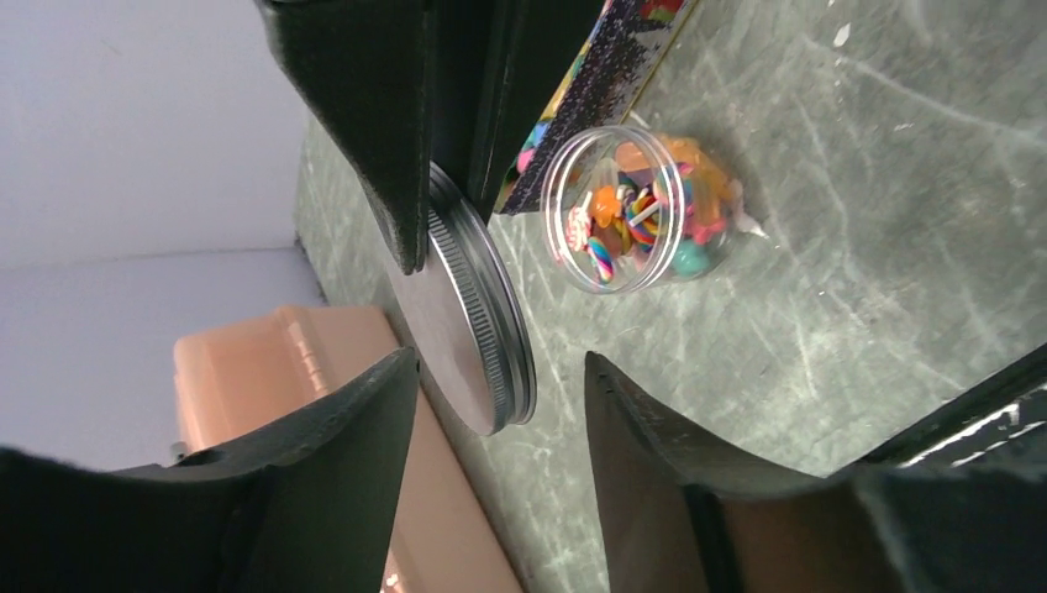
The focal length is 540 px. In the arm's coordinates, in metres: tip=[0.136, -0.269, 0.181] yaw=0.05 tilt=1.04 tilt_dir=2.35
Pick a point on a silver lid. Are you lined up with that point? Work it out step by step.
Silver lid: at (456, 297)
Going straight down, the gripper lands at: (500, 362)
Offset right in the picture ≈ 0.009 m (measured parallel to the ground, though from here the point appears left of the landing spot)
Offset up in the picture ≈ 0.022 m
Picture right, in the arm's axes = (cos(yaw), sin(yaw)) = (cos(0.05), sin(0.05)) = (0.999, 0.050)
Picture up, in the arm's axes = (-sin(yaw), cos(yaw)) = (-0.050, 0.999)
Move = offset right · picture right + offset up · picture up = 0.009 · (0.999, 0.050) + 0.022 · (-0.050, 0.999) = (0.008, 0.022) m
Target = tip + move = (0.136, -0.269) + (0.008, 0.022) = (0.144, -0.247) m
Distance to move = √(0.008² + 0.022²) = 0.023 m
Lined up (within 0.02 m)? 0.023 ≥ 0.02, so no
